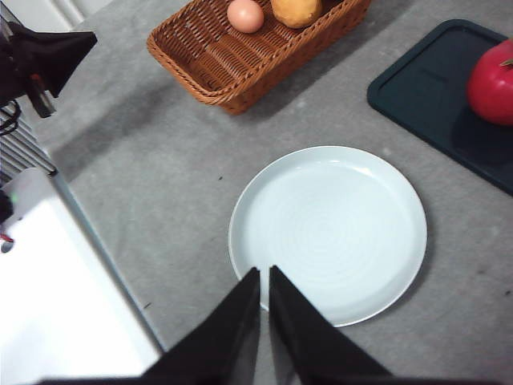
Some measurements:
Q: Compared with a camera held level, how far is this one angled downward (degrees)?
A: 57
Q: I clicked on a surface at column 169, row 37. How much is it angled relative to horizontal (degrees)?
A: 76
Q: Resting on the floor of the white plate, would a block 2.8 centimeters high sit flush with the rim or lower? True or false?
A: false
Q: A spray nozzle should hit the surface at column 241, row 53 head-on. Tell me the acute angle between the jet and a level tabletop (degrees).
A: 89
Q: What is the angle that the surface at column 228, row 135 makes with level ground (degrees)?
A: 0
